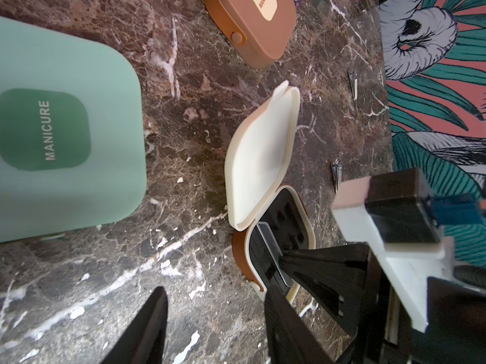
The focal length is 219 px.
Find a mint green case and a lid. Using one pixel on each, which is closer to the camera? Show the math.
Mint green case: pixel (25, 125), depth ≈ 11.2 cm
Lid: pixel (262, 153), depth ≈ 18.9 cm
Compare the depths: 11.2 < 18.9
Closer to the camera: mint green case
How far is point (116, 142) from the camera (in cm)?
13.8
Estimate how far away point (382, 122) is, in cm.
53.7
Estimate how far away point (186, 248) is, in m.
0.193
